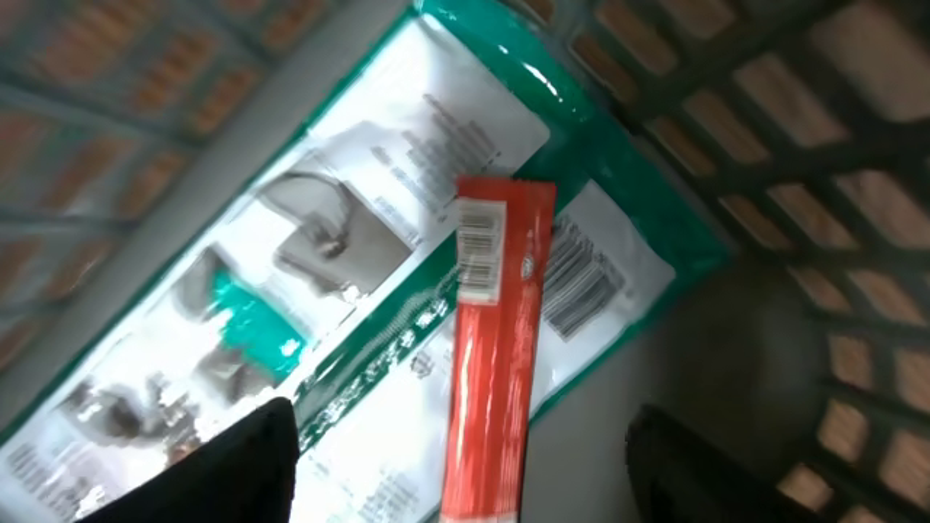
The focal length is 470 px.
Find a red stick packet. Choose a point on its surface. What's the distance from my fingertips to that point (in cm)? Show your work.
Where the fingertips would meet: pixel (463, 429), depth ≈ 9.5 cm
Red stick packet: pixel (494, 349), depth ≈ 15.9 cm
Ahead = object depth - fingertip depth = 15.9 - 9.5 = 6.4 cm
Right of the fingertips ≈ 1.0 cm
Down from the fingertips ≈ -0.4 cm
Total distance = √(ahead² + right² + down²) = √(6.4² + 1.0² + (-0.4)²) = 6.5 cm
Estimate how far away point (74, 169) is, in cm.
12.2
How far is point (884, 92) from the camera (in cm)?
8.6
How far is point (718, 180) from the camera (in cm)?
14.8
